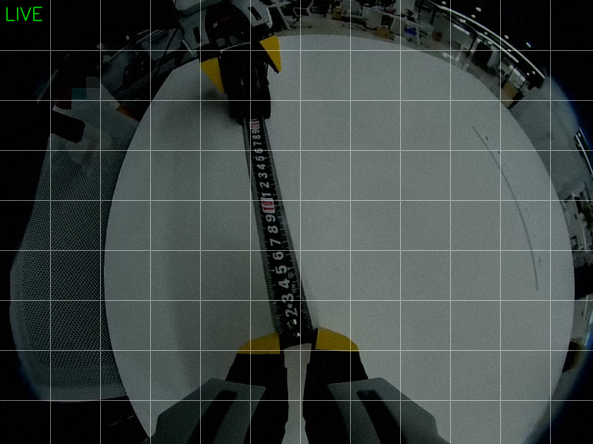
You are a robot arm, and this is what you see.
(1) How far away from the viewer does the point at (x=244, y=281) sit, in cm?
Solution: I'd estimate 13.4 centimeters.
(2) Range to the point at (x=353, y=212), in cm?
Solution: That's 14.7 centimeters.
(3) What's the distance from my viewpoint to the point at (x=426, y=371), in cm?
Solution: It's roughly 10.7 centimeters from the lens.
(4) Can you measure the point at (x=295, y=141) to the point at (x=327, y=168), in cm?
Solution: Straight line: 4.3 centimeters.
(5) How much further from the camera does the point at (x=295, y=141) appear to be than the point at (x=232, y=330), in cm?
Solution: Roughly 4.5 centimeters farther from the camera.
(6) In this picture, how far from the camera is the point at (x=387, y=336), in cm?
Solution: The depth is 11.9 centimeters.
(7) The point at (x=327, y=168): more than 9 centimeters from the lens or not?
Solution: Yep.
